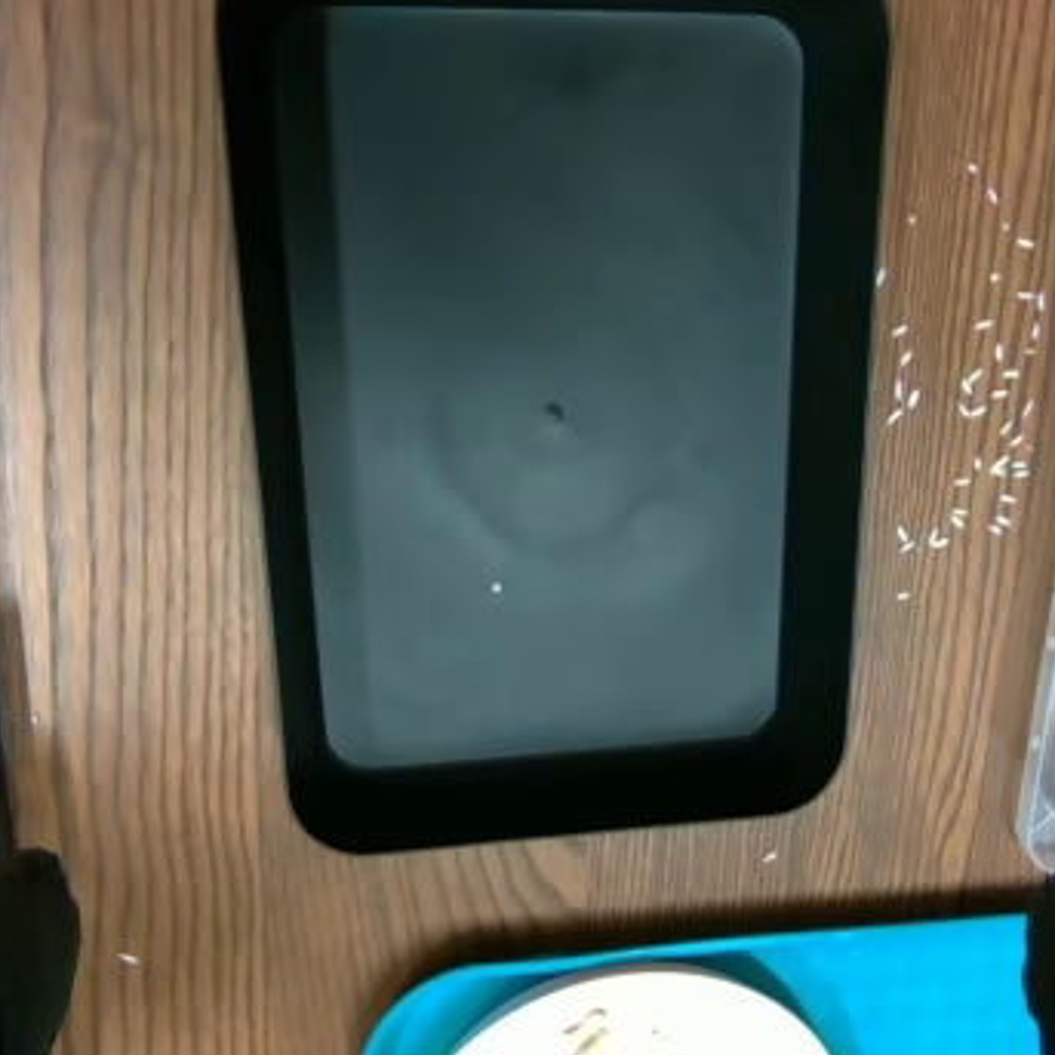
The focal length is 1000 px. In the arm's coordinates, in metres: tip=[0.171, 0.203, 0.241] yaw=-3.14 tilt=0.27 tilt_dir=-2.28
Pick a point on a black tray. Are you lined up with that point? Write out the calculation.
Black tray: at (558, 183)
Where the gripper would land: (422, 470)
Gap right in the picture ≈ 0.044 m
Gap up in the picture ≈ 0.092 m
Picture right, in the arm's axes = (cos(yaw), sin(yaw)) = (cos(-3.14), sin(-3.14)) = (-1.000, -0.002)
Picture up, in the arm's axes = (-sin(yaw), cos(yaw)) = (0.002, -1.000)
Move = gap right · picture right + gap up · picture up = 0.044 · (-1.000, -0.002) + 0.092 · (0.002, -1.000) = (-0.044, -0.092) m
Target = tip + move = (0.171, 0.203) + (-0.044, -0.092) = (0.127, 0.111) m
Distance to move = √((-0.044)² + (-0.092)²) = 0.102 m
Lined up (within 0.02 m)? 0.102 ≥ 0.02, so no
